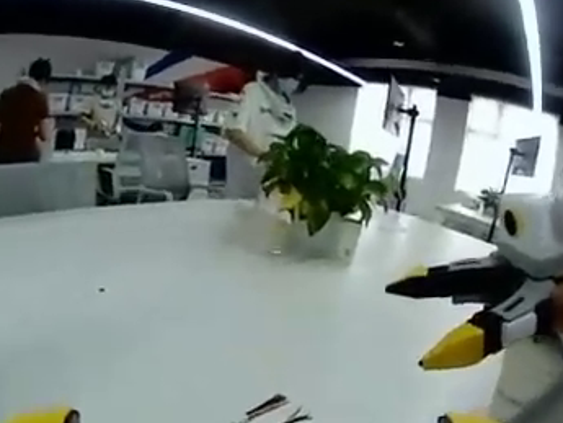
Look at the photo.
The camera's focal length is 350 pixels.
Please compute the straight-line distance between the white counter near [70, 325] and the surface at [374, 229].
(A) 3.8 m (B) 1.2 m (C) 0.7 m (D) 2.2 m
B
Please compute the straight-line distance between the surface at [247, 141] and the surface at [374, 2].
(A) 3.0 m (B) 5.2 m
A
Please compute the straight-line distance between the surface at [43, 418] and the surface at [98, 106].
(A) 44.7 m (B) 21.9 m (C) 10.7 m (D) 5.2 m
D
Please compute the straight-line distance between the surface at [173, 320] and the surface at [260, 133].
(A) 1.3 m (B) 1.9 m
A
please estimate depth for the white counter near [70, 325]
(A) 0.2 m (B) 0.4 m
B
